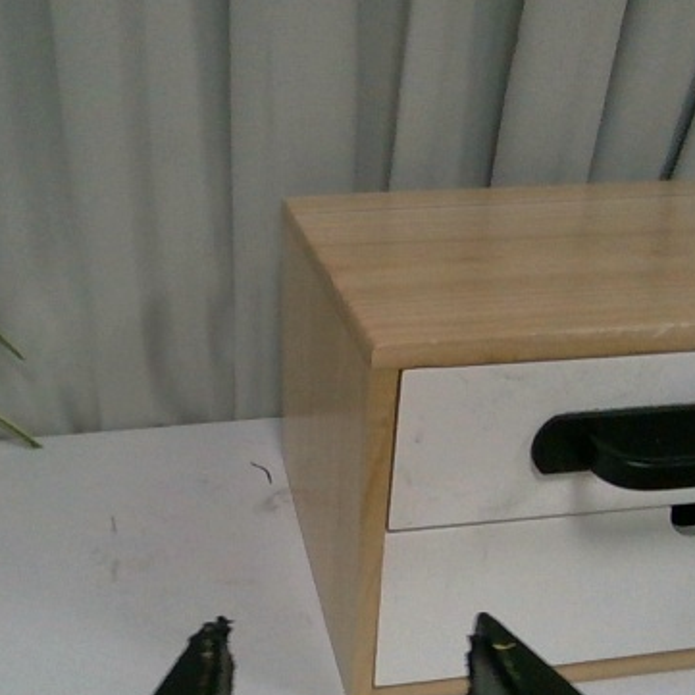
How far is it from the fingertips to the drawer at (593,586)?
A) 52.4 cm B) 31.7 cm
B) 31.7 cm
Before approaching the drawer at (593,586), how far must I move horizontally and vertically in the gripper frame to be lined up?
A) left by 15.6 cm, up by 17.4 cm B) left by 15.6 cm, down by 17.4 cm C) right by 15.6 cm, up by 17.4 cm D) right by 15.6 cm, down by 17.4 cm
D) right by 15.6 cm, down by 17.4 cm
